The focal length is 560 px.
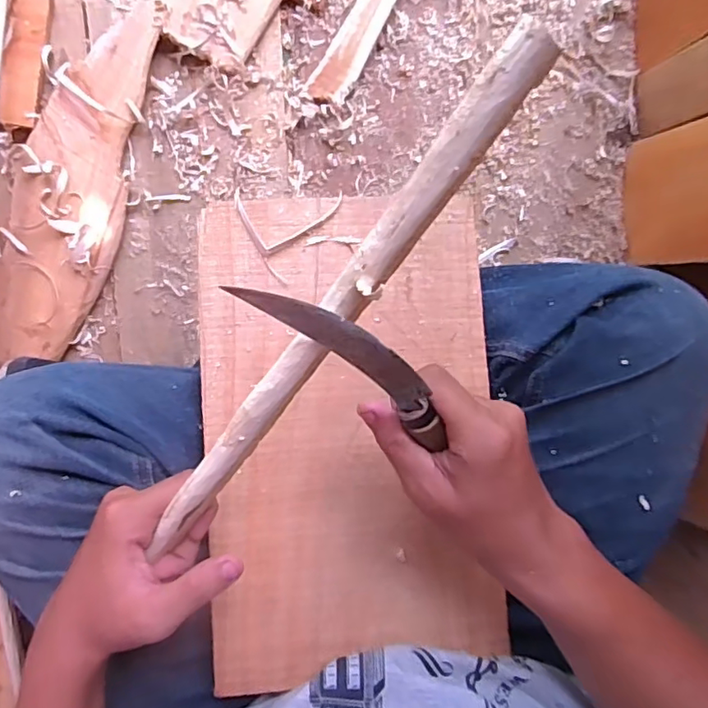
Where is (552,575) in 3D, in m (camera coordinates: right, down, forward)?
(0.102, 0.116, 0.303)

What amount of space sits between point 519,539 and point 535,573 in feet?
0.077

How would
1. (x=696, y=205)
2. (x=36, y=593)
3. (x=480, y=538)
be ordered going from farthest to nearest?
(x=696, y=205), (x=36, y=593), (x=480, y=538)

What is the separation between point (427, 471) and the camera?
29.1 cm

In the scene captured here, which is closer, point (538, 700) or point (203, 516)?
point (203, 516)

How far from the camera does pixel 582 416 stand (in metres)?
0.403

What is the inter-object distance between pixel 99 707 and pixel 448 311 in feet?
1.093

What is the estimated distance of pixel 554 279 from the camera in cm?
43.0

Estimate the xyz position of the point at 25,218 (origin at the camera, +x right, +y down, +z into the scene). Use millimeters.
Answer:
(-307, -125, 491)

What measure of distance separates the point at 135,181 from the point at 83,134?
0.197 feet

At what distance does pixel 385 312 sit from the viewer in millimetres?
391

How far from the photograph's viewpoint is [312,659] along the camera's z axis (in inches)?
14.26

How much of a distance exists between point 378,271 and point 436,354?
184 mm

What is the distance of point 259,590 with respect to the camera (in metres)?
0.359

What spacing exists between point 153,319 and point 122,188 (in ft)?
0.419

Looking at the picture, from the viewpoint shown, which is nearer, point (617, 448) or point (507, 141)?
point (617, 448)

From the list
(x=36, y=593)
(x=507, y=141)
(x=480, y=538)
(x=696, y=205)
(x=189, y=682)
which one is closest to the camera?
(x=480, y=538)

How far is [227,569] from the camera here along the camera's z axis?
0.286 m

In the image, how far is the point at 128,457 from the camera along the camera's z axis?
0.339 meters

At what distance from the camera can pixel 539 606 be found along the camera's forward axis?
1.020 ft

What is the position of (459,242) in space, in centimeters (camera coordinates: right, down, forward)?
(7.3, -7.9, 41.0)

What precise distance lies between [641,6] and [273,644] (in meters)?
0.633

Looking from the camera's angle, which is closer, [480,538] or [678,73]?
[480,538]
